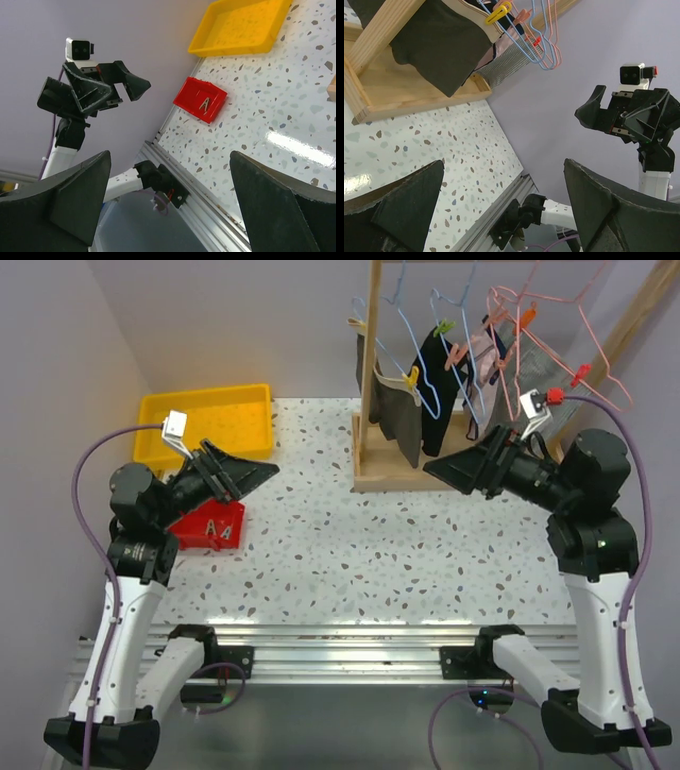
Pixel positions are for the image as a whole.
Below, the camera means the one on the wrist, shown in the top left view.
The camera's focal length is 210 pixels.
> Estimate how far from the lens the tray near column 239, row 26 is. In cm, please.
80.0 centimetres.
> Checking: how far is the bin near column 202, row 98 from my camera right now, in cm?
79.5 centimetres.
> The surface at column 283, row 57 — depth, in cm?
60.6 centimetres.
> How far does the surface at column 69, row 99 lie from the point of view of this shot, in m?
0.453 metres.
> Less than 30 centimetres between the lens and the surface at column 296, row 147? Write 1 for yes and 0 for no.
0
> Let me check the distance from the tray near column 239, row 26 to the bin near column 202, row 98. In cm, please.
32.0 centimetres.
